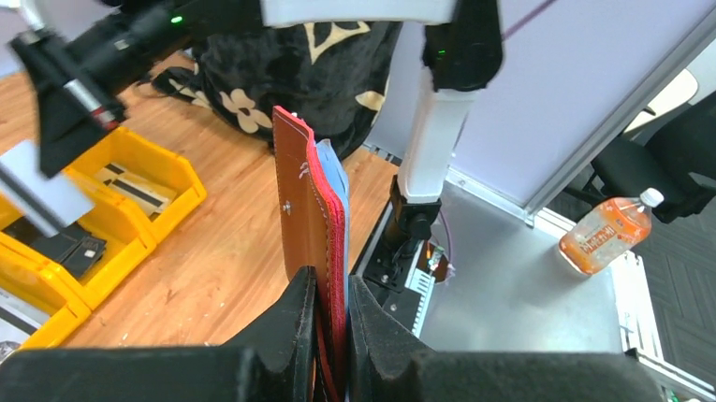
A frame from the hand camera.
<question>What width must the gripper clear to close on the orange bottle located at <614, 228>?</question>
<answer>98mm</answer>
